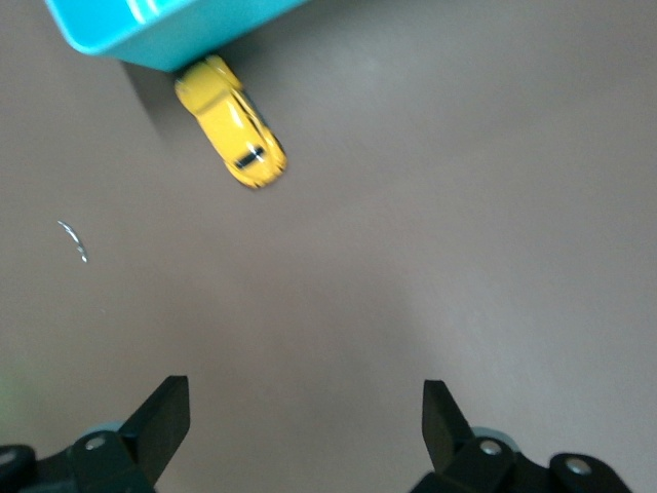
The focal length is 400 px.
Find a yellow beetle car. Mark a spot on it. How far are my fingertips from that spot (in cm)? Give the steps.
Where the fingertips would meet: pixel (306, 401), depth ≈ 16.4 cm
Yellow beetle car: pixel (208, 89), depth ≈ 31.0 cm
Forward = object depth − fingertip depth = 31.0 − 16.4 = 14.6 cm
Right of the fingertips ≈ -8.6 cm
Down from the fingertips ≈ -18.8 cm
Distance = √(forward² + right² + down²) = √(14.6² + (-8.6)² + (-18.8)²) = 25.3 cm
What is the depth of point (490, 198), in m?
0.339
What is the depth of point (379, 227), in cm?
35.0
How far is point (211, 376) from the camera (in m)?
0.390
